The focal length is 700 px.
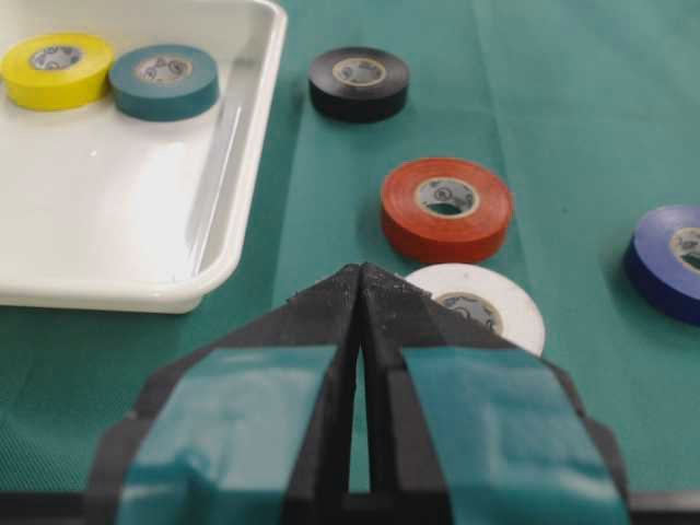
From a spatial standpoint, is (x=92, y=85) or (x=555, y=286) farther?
(x=92, y=85)

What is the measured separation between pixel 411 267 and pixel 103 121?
213mm

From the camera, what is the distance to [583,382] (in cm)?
30.1

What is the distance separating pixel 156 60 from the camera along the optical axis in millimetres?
443

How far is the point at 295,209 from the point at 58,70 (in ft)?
0.603

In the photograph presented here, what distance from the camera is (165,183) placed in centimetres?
38.3

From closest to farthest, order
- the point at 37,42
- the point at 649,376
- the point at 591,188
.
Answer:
the point at 649,376 < the point at 591,188 < the point at 37,42

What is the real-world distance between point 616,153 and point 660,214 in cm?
7.3

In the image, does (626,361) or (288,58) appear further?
(288,58)

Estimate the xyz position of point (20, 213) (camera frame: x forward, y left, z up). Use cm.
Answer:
(36.2, 16.5, 2.3)

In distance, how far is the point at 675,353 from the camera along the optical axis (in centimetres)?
31.4

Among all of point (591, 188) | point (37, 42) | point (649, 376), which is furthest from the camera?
point (37, 42)

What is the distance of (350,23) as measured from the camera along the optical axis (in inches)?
20.45

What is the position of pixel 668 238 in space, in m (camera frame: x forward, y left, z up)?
(0.345, -0.165, 0.010)

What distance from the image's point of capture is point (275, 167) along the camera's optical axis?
15.61 inches

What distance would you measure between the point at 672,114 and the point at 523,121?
0.101m

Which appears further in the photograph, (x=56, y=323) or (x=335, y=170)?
(x=335, y=170)

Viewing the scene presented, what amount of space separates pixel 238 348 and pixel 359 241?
0.855 ft

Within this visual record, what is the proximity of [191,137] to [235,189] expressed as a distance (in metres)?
0.114

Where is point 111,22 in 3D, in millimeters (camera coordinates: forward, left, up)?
(468, 153, 159)

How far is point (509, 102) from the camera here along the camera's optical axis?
45.3 centimetres

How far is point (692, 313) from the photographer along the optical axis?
0.321 m

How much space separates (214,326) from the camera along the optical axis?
31.5 cm
